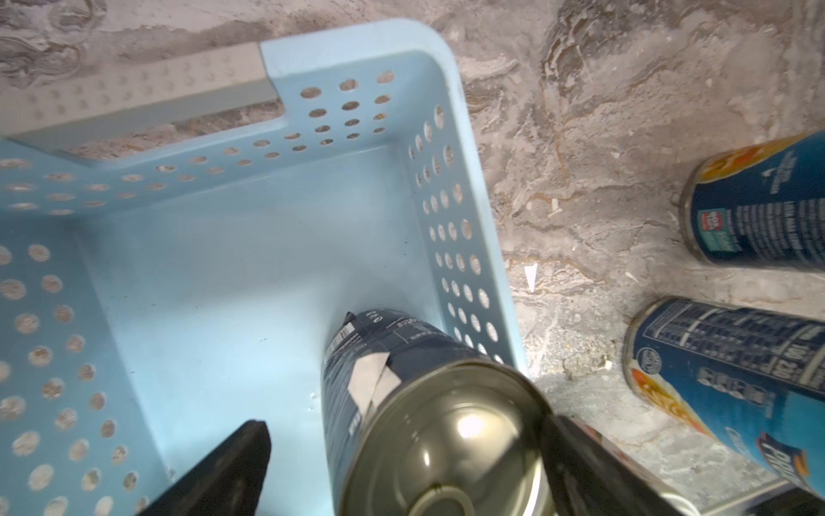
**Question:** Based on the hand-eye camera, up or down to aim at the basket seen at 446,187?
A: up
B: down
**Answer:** A

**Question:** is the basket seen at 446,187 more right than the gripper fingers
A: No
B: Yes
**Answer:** B

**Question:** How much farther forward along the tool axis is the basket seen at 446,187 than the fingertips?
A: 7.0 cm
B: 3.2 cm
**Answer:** A

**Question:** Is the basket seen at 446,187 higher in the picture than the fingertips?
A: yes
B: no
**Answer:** A

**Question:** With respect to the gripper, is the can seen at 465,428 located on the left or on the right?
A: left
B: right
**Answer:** B

